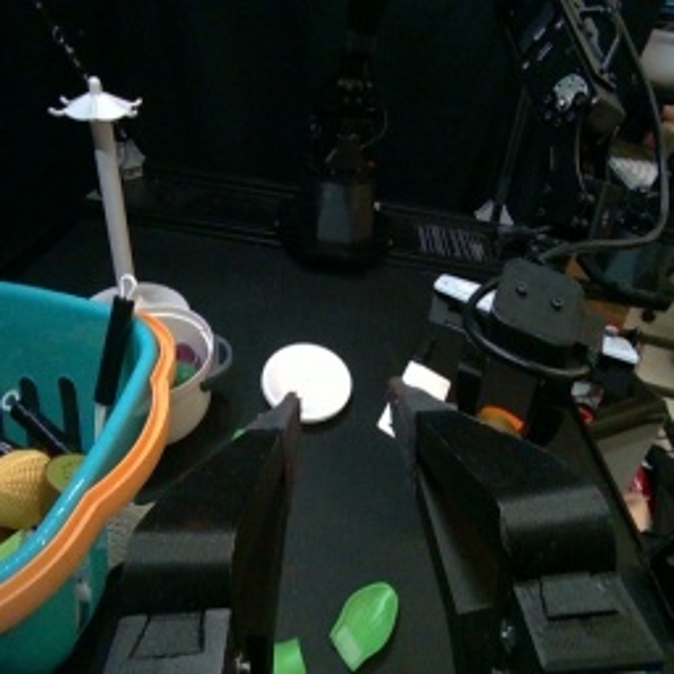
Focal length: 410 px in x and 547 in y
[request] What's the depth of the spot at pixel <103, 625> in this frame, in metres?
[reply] About 0.289 metres from the camera.
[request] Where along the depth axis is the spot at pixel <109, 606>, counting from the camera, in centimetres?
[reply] Approximately 29.6 centimetres.
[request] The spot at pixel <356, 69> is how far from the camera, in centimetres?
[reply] It's 58.9 centimetres away.
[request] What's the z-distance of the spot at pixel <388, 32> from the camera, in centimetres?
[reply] 80.9 centimetres from the camera.
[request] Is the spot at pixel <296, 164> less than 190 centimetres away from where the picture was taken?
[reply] yes
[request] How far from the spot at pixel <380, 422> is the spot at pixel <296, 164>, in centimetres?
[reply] I get 61.7 centimetres.
